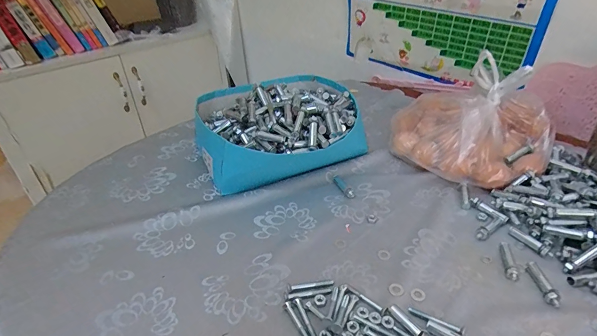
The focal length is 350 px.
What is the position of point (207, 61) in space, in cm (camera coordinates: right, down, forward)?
(-36.0, -42.1, 138.1)

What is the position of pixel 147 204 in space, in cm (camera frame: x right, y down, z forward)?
(-23.6, 5.8, 54.2)

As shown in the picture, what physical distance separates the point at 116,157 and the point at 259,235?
35.1 centimetres

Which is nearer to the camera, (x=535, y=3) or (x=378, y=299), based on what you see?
(x=378, y=299)

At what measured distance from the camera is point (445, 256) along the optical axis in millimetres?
441

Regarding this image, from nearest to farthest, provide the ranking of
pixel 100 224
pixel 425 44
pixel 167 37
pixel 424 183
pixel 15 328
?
pixel 15 328
pixel 100 224
pixel 424 183
pixel 425 44
pixel 167 37

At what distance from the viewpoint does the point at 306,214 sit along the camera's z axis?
51.6cm

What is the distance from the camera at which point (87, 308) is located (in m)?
0.397

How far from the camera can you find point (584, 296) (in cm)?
38.4

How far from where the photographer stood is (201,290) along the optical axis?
1.354 feet

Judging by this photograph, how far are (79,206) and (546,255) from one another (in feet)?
2.178

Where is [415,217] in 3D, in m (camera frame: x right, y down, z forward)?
(0.167, 0.070, 0.498)

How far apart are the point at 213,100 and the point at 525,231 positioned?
56.0 centimetres

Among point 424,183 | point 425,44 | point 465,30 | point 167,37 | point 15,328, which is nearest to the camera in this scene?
point 15,328

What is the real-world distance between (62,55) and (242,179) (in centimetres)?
88.9

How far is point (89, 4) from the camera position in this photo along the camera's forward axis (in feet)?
3.552

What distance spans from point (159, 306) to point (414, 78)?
773mm

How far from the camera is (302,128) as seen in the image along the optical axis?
0.535 meters

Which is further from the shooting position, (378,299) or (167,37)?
(167,37)

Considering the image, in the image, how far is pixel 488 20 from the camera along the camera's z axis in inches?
27.32

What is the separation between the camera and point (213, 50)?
1.363m

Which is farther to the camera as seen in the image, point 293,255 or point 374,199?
point 374,199

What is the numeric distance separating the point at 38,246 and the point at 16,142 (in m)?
0.783
